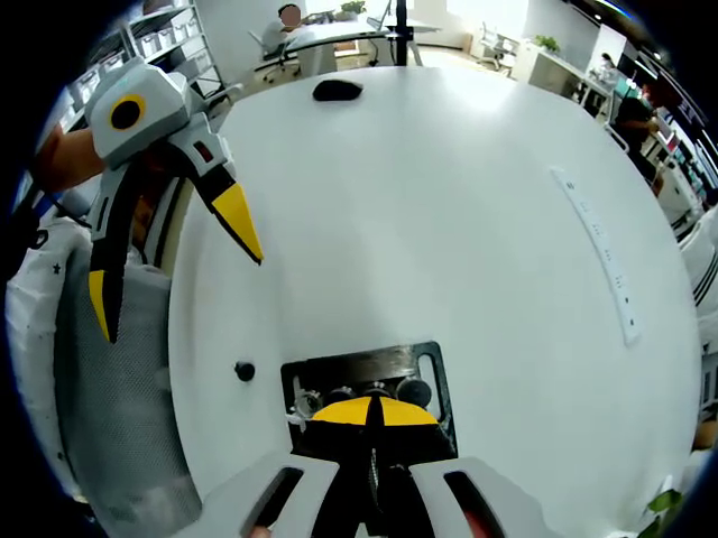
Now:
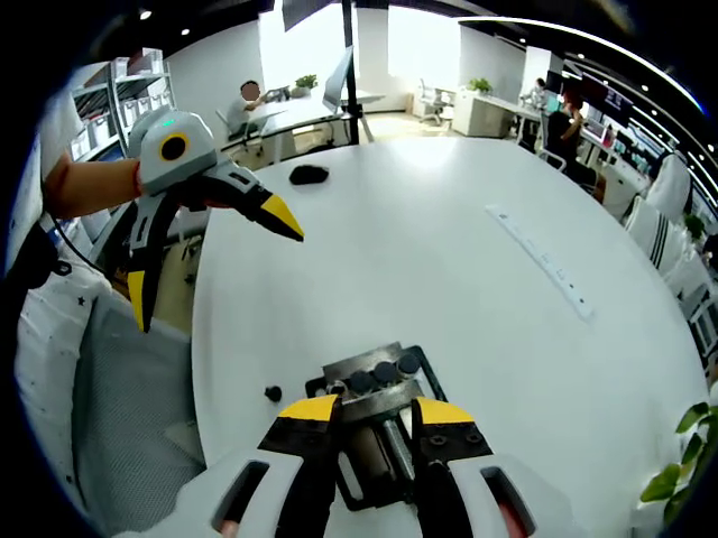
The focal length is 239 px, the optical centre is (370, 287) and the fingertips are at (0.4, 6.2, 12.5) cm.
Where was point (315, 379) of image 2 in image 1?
[293, 363]
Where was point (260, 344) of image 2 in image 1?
[240, 307]
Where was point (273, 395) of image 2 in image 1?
[244, 373]
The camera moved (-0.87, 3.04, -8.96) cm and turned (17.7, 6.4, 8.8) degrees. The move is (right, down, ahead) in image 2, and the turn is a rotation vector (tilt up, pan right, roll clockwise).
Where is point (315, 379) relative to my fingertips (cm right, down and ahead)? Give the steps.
In image 1: (293, 363)
Lens distortion: small
With the camera's turn undone = (293, 363) rotated by (-17.7, -6.4, -8.8) degrees = (267, 480)
Parallax in y = 480 - 379 = 101 px
Pixels from centre = 480 - 287 = 193 px
Depth = (focal length * move down - pixels from centre * move ahead) / parallax = (239 * 3.04 - 193 * (-8.96)) / 101 = (726.56 - (-1729.28)) / 101 = 2455.84 / 101 = 24.3 cm
Right of the camera ~ -6.0 cm
Down from the camera ~ 10.1 cm
Offset = (right, down, depth) - fingertips = (-6.0, 10.1, 24.3) - (0.4, 6.2, 12.5) = (-6.4, 3.9, 11.8) cm
Between the fingers? no
